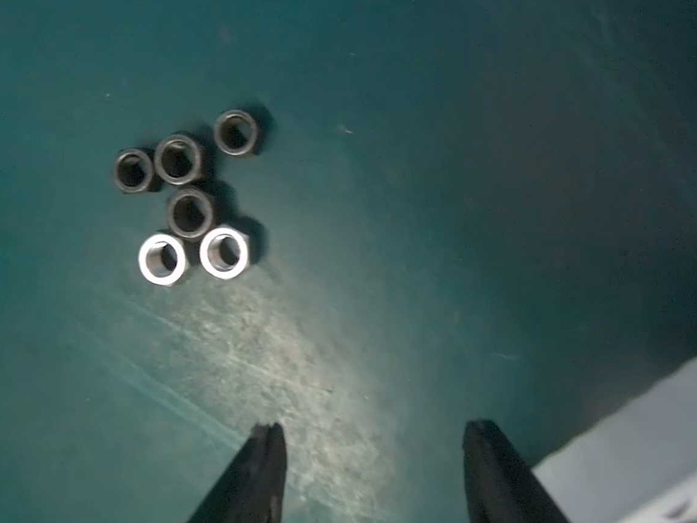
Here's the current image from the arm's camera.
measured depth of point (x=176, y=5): 20.1 cm.
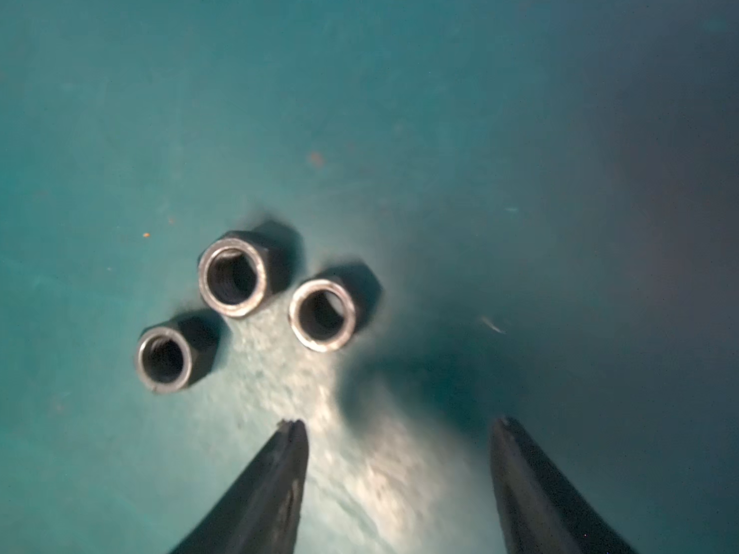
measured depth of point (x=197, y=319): 12.0 cm.
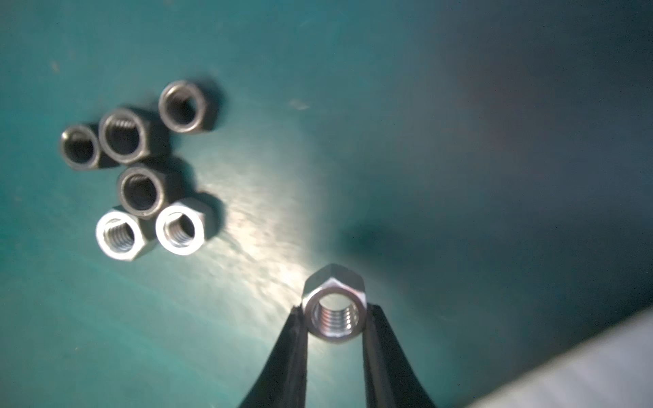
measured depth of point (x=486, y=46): 10.6 cm.
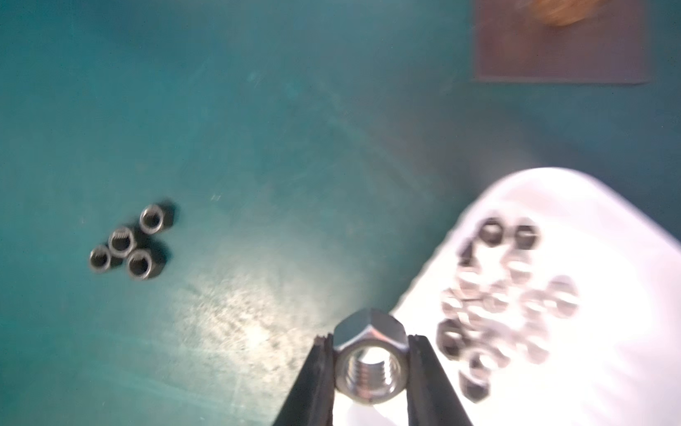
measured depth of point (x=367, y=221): 23.8 cm.
